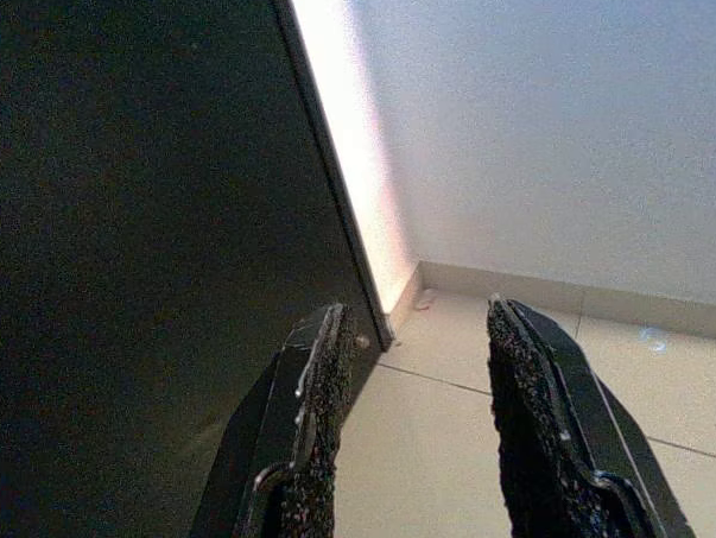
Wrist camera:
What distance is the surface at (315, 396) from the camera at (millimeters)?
82
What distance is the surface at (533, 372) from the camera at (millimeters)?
82
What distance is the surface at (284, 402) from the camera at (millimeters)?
75
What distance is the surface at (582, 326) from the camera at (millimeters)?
1008
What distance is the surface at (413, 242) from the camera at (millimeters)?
1084
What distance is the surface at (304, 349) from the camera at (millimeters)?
87
